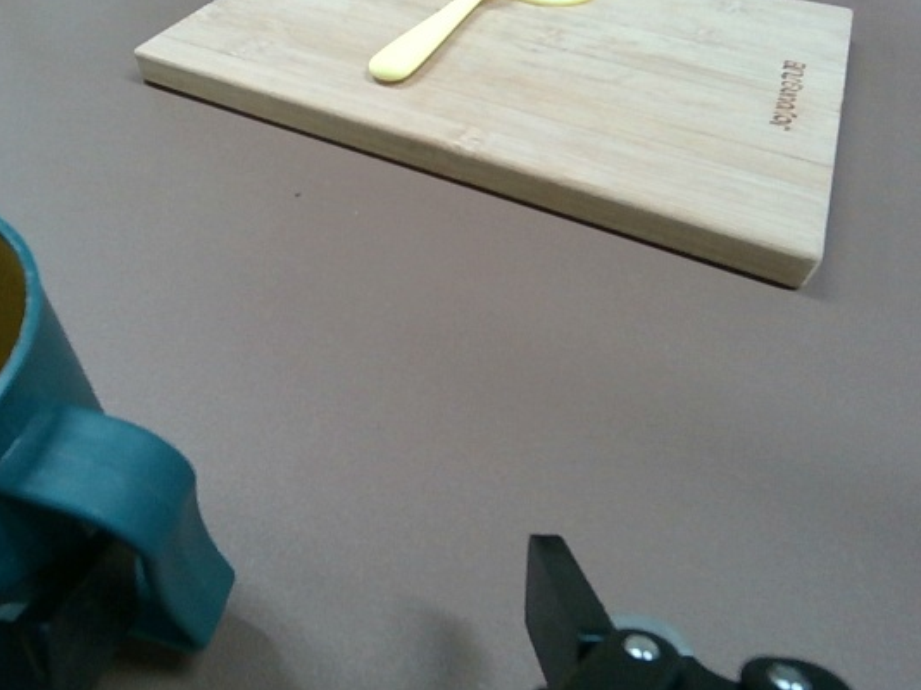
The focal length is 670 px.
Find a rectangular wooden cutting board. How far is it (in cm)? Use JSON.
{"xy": [663, 111], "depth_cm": 30.7}
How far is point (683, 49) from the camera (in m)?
0.348
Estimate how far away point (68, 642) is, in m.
0.119
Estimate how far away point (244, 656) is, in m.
0.168
